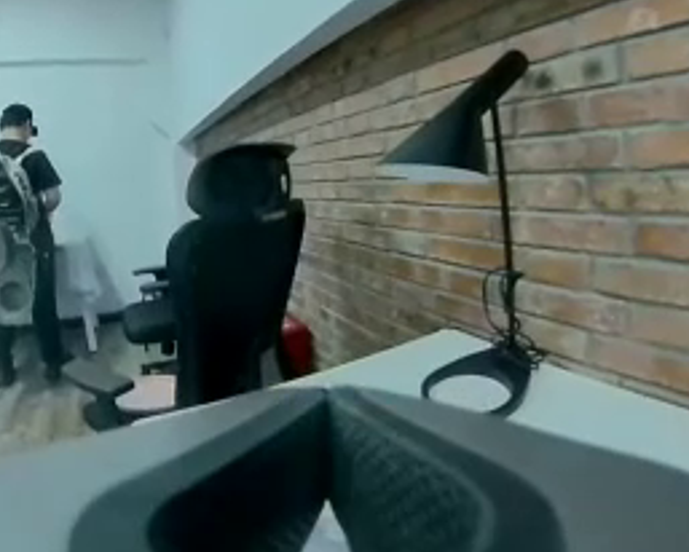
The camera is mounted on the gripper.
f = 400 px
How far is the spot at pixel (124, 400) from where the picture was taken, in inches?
42.8 inches.

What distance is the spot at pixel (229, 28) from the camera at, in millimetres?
1377 millimetres.

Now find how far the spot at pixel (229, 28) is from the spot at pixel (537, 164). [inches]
54.1 inches.

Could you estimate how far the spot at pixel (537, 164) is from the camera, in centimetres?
59.4 centimetres.

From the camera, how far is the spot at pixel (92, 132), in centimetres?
270.0 centimetres.

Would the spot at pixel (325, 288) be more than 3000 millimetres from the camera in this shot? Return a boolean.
False

